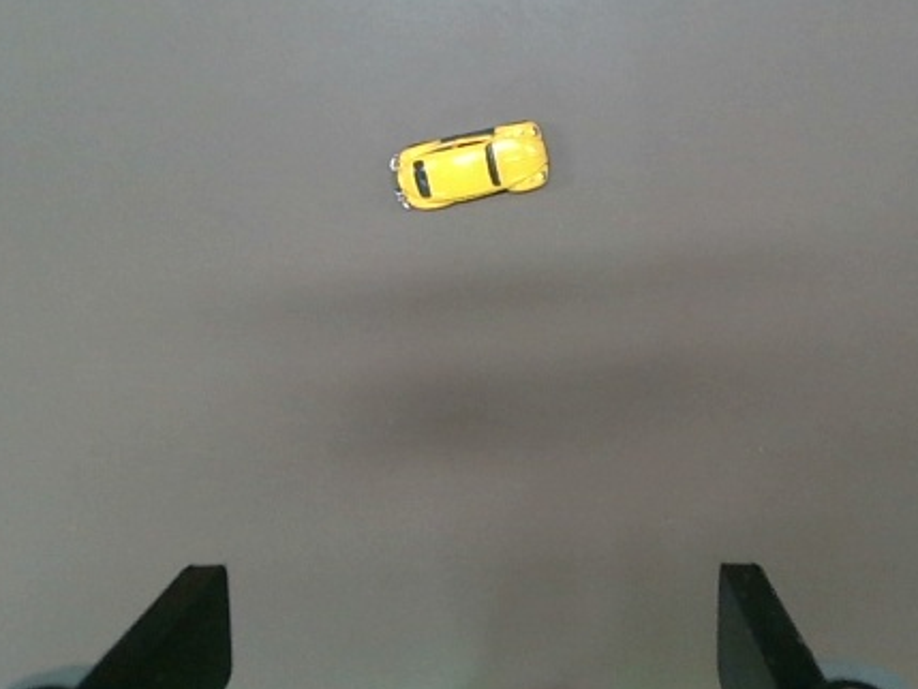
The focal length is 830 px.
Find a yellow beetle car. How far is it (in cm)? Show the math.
Pixel: (439, 174)
Opposite edges: (395, 182), (546, 152)
Size in pixels = sqrt((546 - 395)^2 + (182 - 152)^2) = 154 px
Real size: about 10.8 cm
Distance = focal length * real size / size in pixels = 830 * 10.8 / 154 = 58.2 cm
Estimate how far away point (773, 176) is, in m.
0.602
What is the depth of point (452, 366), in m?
0.633
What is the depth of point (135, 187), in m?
0.599
